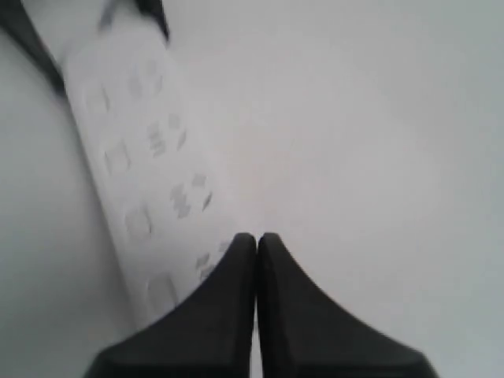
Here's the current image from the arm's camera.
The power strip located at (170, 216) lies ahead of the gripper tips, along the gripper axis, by 0.111 m.
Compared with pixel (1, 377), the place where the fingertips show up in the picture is higher.
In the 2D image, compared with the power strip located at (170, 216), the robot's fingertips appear lower.
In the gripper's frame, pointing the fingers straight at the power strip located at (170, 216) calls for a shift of 0.049 m left and 0.033 m down.
